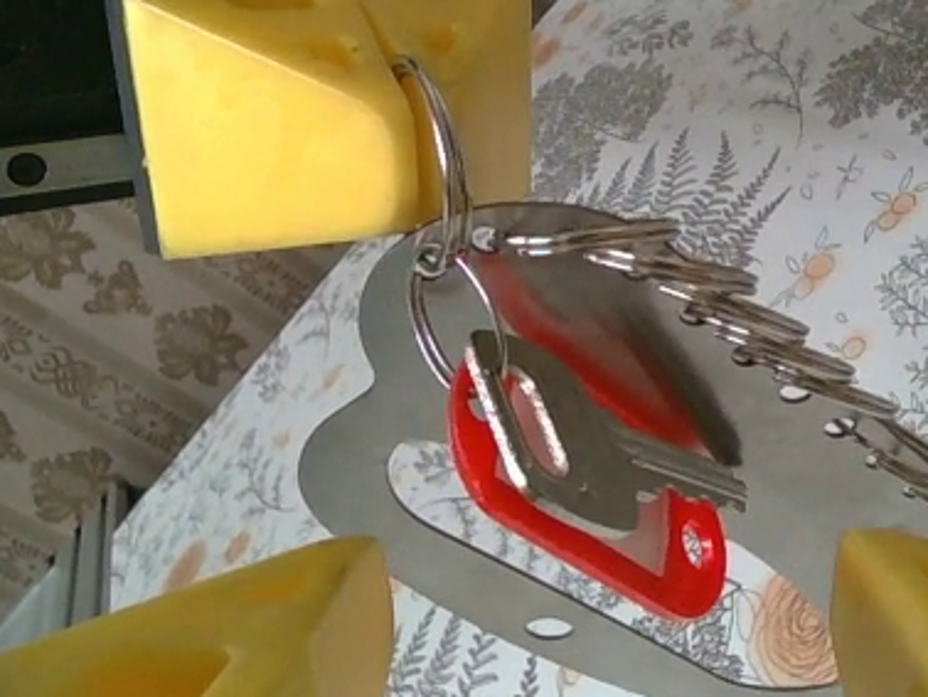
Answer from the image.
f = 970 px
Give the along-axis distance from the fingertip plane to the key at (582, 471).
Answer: Approximately 24 millimeters
